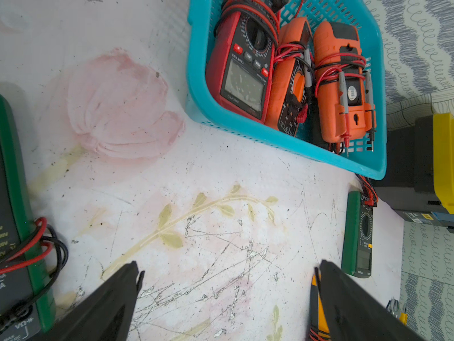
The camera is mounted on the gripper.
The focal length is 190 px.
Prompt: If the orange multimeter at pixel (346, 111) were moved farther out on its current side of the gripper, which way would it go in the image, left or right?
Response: Right.

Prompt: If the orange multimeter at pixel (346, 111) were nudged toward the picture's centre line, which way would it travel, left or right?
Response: Left.

